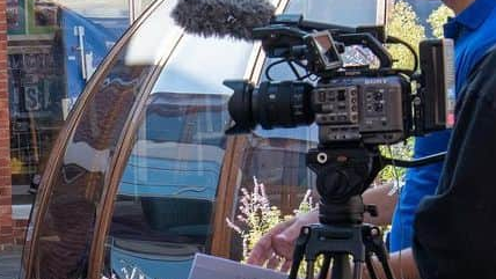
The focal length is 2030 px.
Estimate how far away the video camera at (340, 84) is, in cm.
345.9
